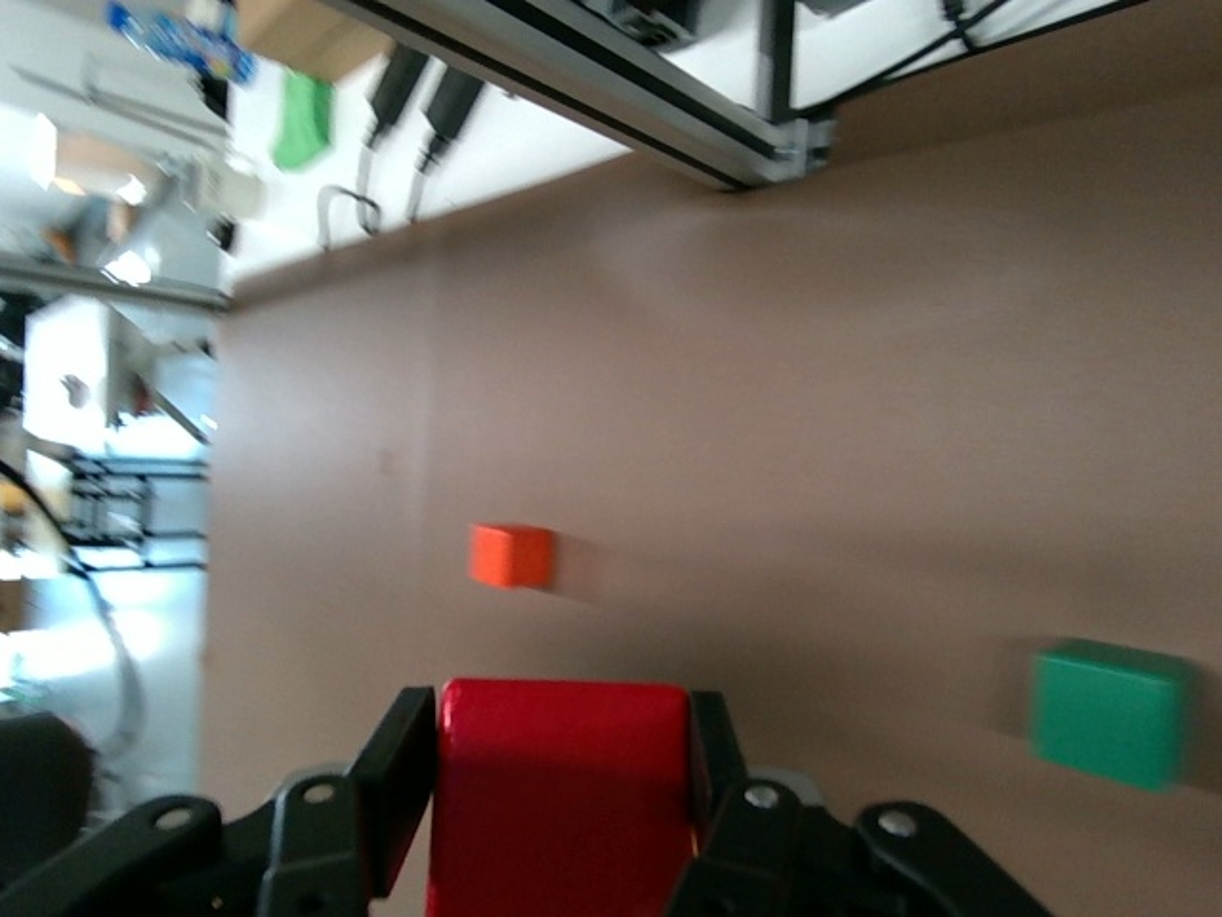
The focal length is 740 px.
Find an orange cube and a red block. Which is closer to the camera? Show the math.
Orange cube: pixel (510, 554), depth ≈ 63.5 cm
Red block: pixel (562, 820), depth ≈ 13.9 cm
Depths: 13.9 < 63.5
Closer: red block
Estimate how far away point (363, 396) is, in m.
0.92
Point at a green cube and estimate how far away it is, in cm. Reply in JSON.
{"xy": [1110, 717], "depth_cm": 31.4}
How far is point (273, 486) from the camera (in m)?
1.12
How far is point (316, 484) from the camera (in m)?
1.02
